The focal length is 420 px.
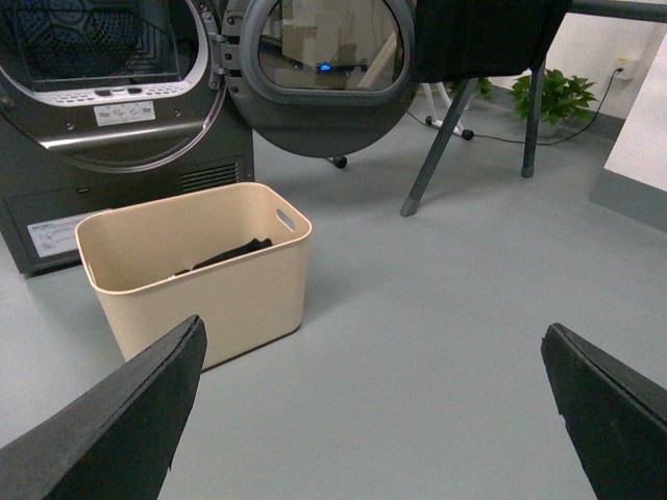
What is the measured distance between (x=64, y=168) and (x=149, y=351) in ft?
3.245

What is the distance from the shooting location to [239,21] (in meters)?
0.906

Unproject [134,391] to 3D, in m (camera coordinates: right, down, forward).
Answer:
(-0.035, 0.023, 0.072)

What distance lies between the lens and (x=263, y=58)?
1.005 m

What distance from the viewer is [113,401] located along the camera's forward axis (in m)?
0.069

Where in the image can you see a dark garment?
(224,253)

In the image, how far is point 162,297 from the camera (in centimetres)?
61.1

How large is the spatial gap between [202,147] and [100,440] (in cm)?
102.1

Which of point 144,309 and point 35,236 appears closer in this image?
point 144,309

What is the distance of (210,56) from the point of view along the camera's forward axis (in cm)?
93.1

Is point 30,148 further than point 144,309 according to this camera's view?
Yes

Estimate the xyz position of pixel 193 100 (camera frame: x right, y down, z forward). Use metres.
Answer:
(-0.324, -0.361, 0.957)

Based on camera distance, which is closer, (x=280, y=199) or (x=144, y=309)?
(x=144, y=309)

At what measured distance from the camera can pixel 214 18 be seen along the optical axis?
90.9 centimetres

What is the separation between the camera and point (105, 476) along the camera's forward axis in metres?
0.064

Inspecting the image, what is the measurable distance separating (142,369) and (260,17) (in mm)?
996

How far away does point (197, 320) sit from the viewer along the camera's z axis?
9.7cm

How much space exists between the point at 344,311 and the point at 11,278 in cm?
79.6
